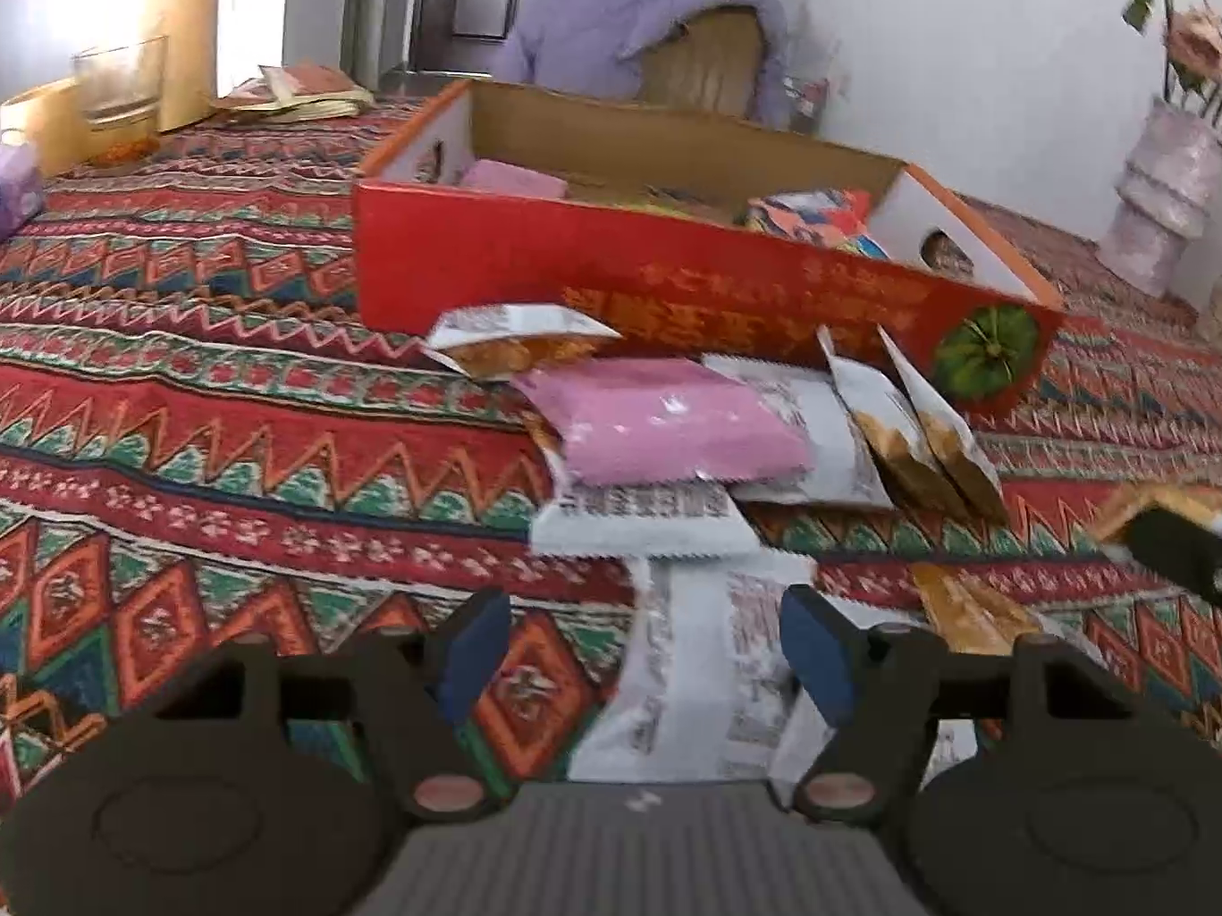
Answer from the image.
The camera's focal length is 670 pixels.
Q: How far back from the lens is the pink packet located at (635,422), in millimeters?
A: 190 mm
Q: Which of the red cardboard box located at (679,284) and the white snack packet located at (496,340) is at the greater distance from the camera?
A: The red cardboard box
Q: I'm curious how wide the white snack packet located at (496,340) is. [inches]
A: 0.9 in
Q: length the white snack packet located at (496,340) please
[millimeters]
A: 63 mm
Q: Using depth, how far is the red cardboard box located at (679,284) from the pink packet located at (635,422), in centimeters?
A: 8.9 cm
